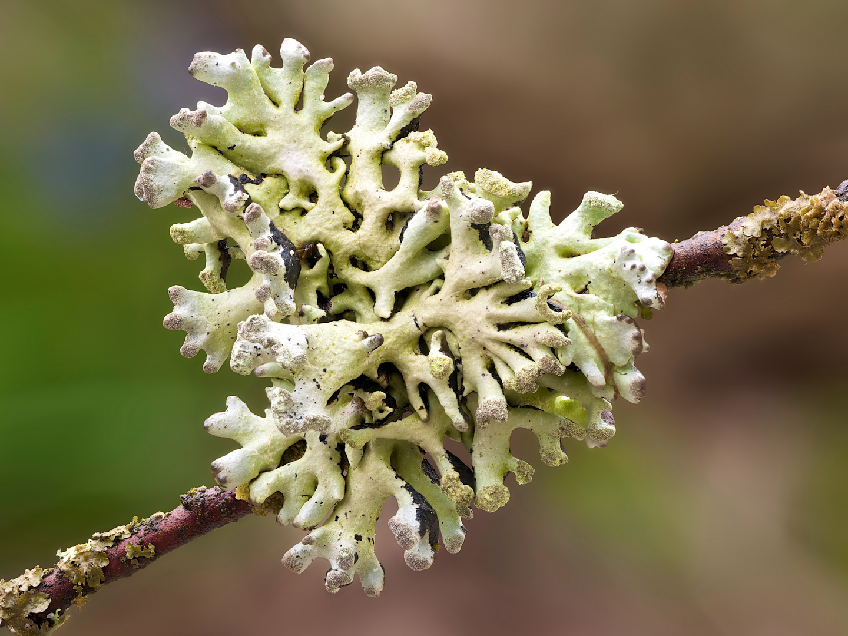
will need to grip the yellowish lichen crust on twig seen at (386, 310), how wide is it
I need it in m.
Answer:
0.036 metres
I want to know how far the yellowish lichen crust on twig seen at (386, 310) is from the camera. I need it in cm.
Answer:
5.3 centimetres
